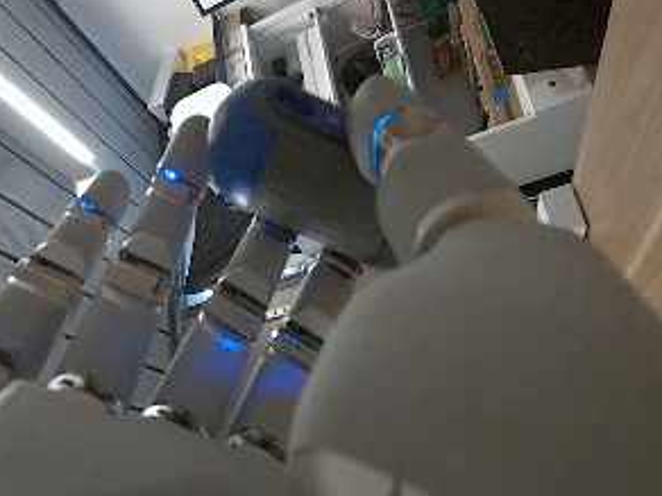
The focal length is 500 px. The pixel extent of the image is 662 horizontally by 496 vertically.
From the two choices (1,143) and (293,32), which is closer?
(1,143)

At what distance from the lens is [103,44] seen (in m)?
2.505

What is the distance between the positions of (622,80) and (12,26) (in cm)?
221.8

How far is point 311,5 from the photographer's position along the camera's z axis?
2422 millimetres

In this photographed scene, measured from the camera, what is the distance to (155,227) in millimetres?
136

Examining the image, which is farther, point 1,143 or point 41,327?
point 1,143

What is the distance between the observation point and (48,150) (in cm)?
190.9

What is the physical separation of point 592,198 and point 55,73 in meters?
2.201

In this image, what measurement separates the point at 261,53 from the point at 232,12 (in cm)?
21.8

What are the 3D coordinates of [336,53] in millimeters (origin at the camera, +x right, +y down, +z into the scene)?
(3, -848, 2525)

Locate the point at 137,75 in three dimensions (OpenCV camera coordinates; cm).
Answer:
(-107.0, -86.4, 270.9)

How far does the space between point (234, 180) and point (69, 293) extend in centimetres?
5.6

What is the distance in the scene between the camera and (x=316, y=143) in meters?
0.143

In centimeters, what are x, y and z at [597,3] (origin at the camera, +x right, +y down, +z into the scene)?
(34.1, -29.4, 76.1)

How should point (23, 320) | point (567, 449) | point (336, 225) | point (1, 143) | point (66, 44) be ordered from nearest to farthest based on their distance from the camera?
point (567, 449), point (23, 320), point (336, 225), point (1, 143), point (66, 44)

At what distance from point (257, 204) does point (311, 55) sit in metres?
2.401

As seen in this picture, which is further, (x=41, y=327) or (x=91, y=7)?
(x=91, y=7)

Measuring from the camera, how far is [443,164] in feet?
0.318

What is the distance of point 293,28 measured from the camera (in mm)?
2480

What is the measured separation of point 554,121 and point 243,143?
1940 mm

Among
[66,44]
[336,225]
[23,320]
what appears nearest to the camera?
[23,320]

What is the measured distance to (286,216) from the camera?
0.150 metres

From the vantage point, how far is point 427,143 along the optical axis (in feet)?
0.339
